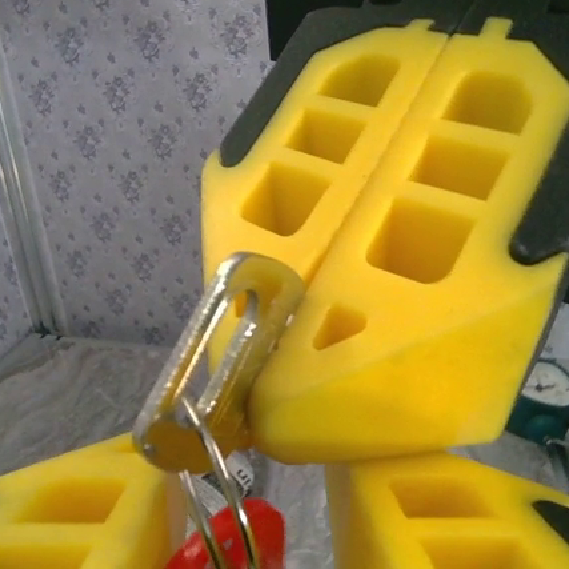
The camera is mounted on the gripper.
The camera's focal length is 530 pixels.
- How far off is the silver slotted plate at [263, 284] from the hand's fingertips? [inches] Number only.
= 1.9
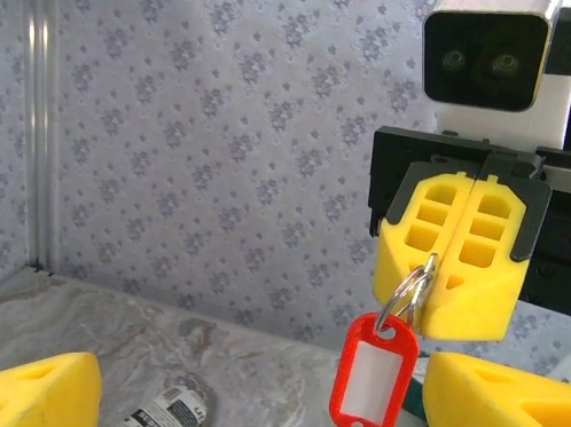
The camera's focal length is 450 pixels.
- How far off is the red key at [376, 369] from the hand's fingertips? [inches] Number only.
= 2.3
